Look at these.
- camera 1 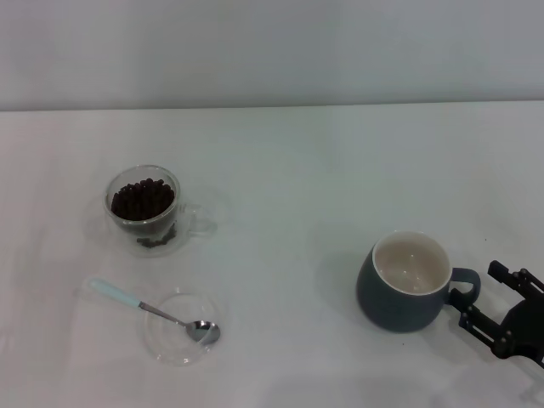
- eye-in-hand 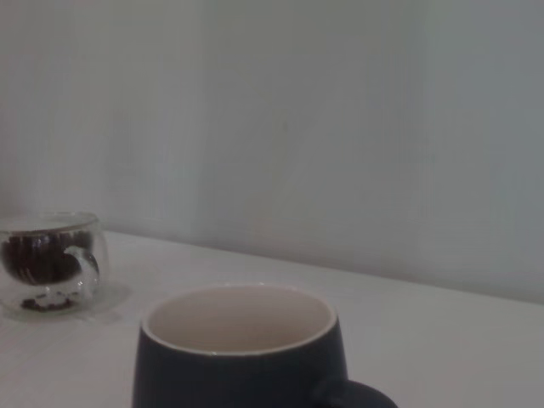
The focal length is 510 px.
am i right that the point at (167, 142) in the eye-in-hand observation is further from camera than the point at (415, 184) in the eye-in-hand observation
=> Yes.
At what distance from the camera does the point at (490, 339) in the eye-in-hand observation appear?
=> The point at (490, 339) in the eye-in-hand observation has a depth from the camera of 417 millimeters.
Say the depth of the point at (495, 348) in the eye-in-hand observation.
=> From where the picture was taken, the point at (495, 348) in the eye-in-hand observation is about 400 millimeters away.
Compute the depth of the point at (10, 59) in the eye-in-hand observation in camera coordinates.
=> The estimated depth of the point at (10, 59) in the eye-in-hand observation from the camera is 735 millimeters.
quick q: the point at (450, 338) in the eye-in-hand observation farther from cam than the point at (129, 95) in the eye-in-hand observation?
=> No.
